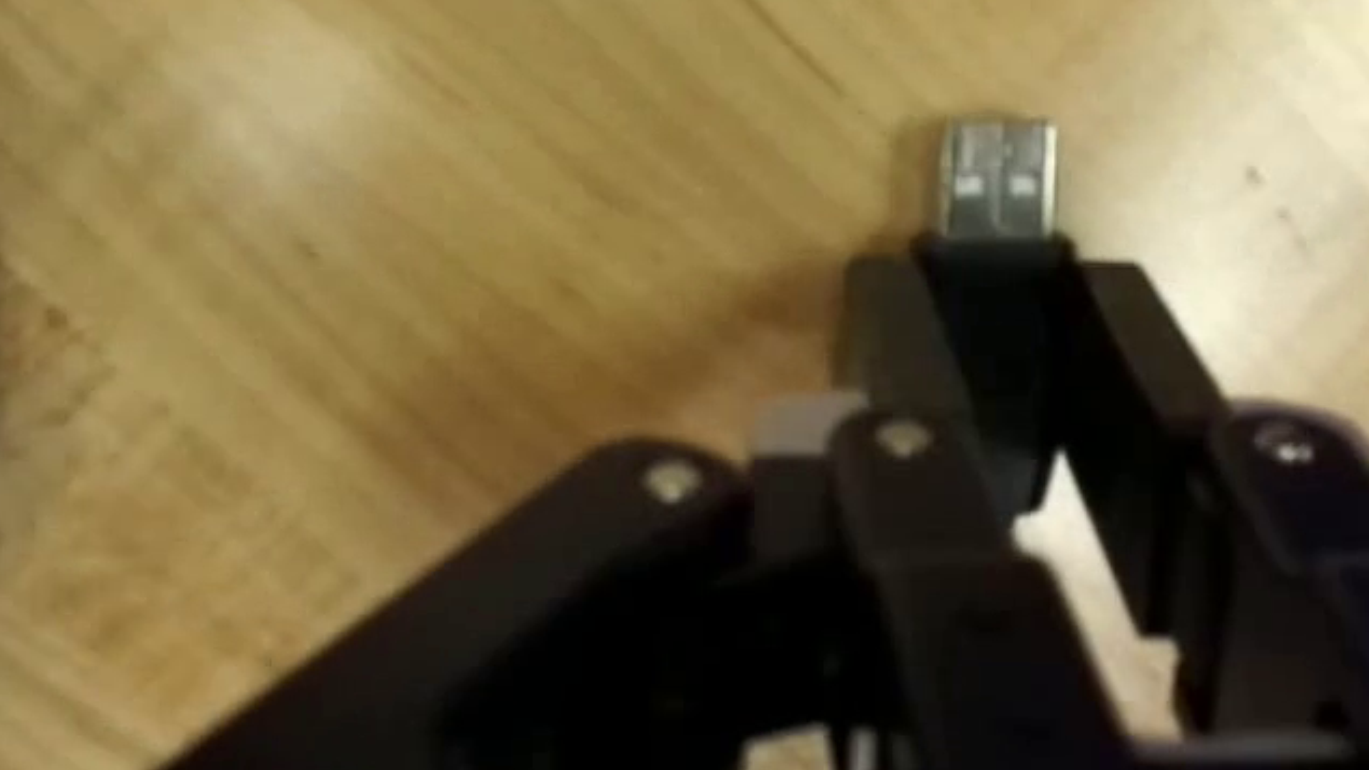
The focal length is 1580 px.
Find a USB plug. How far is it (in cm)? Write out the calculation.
Location: (999, 184)
Opposite edges: (992, 239), (995, 116)
Size in the image = √((995 − 992)² + (239 − 116)²) = 123 px
True size ≈ 1.3 cm
Distance from the camera = focal length × true size ÷ size in the image = 1580 × 1.3 ÷ 123 = 16.7 cm
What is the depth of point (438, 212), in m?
0.167
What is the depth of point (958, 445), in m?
0.126
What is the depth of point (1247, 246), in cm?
17.9
